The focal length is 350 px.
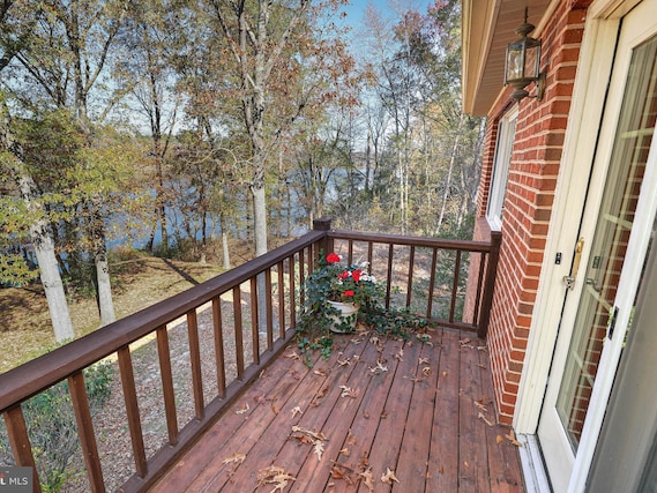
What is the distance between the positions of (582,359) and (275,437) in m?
1.49

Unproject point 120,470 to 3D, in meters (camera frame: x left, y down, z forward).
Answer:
(2.29, 2.47, 3.80)

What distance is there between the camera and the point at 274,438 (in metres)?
1.82

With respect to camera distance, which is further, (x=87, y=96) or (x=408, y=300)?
(x=87, y=96)

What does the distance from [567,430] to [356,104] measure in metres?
7.62

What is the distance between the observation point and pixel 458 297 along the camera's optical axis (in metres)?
9.09

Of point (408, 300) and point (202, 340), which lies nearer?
point (408, 300)

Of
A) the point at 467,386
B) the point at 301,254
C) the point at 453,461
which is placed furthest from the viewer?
the point at 301,254

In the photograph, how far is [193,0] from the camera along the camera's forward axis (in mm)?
8140

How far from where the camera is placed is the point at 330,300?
297 cm

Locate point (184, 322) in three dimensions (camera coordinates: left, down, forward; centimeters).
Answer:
(333, 176, 797)

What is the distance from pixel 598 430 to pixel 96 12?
9897 millimetres

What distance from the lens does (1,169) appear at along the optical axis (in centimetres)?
628

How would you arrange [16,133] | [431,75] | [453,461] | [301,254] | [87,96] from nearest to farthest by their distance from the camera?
1. [453,461]
2. [301,254]
3. [16,133]
4. [87,96]
5. [431,75]

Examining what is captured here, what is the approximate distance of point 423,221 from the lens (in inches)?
559

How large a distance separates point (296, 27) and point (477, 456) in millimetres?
7928

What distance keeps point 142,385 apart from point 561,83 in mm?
6429

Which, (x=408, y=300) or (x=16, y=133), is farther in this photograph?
(x=16, y=133)

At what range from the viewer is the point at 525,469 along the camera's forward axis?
166 centimetres

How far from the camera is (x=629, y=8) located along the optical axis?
128 cm

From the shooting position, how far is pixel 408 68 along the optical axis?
493 inches

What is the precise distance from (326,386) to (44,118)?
8128 millimetres

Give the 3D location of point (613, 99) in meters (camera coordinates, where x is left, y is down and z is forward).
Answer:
(-1.12, -0.57, 1.38)
